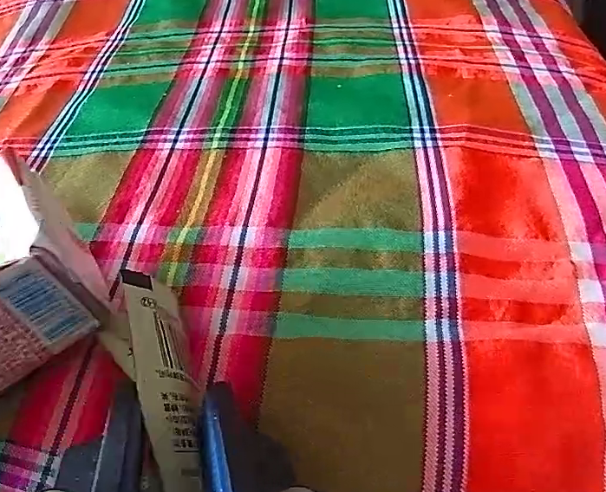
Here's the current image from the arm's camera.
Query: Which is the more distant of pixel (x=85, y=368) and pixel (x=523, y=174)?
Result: Farther: pixel (x=523, y=174)
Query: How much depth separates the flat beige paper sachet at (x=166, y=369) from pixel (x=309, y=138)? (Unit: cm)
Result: Around 9.0 cm, I think.
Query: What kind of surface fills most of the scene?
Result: It is a surface covered with a colorful plaid cloth.
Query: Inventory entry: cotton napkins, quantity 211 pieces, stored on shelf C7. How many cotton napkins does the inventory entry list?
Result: The entry lists 211 pieces.
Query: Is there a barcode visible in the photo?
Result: Yes, there is
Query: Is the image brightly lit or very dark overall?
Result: Brightly lit
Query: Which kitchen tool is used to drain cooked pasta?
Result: A colander
